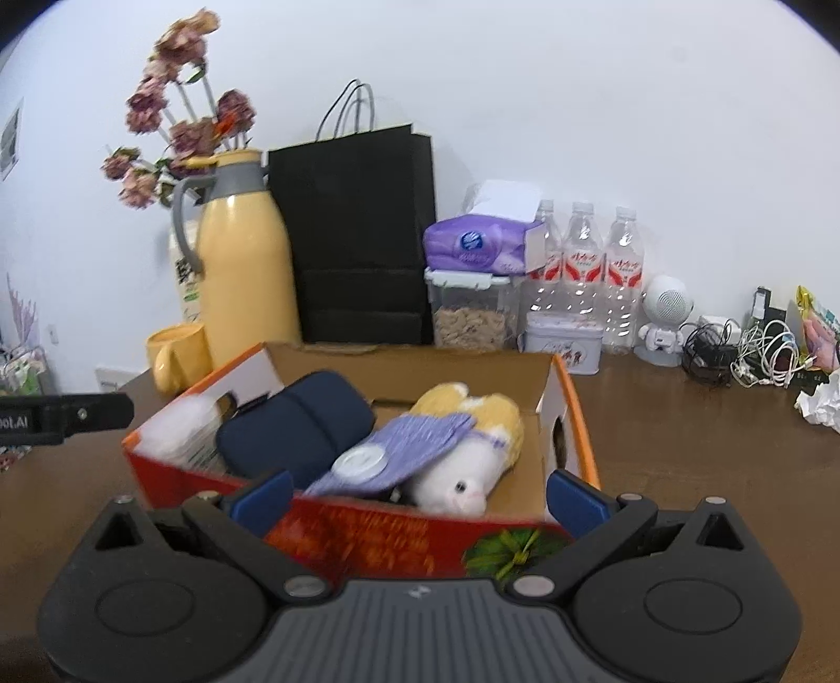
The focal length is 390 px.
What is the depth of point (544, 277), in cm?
53.5
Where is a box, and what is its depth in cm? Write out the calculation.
Location: (473, 307)
Opposite edges: (431, 308), (518, 314)
Apparent size = √((518 − 431)² + (314 − 308)²) = 87 px
True size ≈ 11.8 cm
Distance = focal length × true size / apparent size = 390 × 11.8 / 87 = 52.9 cm
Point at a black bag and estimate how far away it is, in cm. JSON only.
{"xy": [354, 200], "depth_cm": 50.3}
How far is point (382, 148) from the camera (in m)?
0.457
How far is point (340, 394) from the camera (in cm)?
32.1
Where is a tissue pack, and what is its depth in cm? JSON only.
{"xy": [473, 242], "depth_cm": 45.6}
